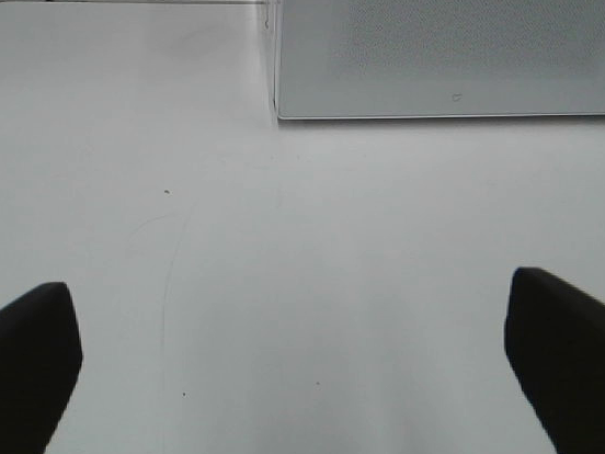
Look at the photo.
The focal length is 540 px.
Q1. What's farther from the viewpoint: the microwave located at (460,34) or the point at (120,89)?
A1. The point at (120,89).

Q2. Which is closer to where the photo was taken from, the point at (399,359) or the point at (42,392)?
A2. The point at (42,392).

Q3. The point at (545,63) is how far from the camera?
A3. 506 mm.

